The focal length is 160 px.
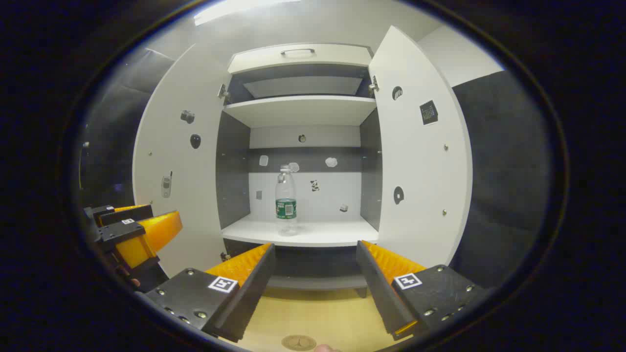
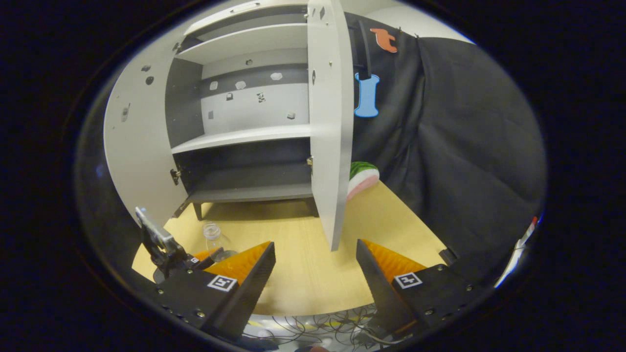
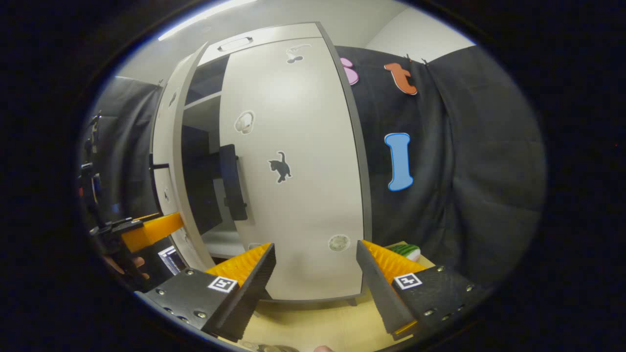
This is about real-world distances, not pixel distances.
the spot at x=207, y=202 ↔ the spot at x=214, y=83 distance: 51.8 cm
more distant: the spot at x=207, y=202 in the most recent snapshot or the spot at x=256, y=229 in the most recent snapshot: the spot at x=207, y=202 in the most recent snapshot
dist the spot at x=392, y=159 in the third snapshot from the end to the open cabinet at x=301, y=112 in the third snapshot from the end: 35.0 cm
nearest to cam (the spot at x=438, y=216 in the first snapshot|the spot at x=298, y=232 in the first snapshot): the spot at x=438, y=216 in the first snapshot
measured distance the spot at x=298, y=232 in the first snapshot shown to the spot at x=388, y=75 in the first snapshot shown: 54.5 cm
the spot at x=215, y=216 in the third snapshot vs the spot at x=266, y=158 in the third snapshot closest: the spot at x=266, y=158 in the third snapshot
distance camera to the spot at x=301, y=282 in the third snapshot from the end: 40.3 cm
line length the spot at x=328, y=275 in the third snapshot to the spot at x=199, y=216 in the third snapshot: 43.4 cm
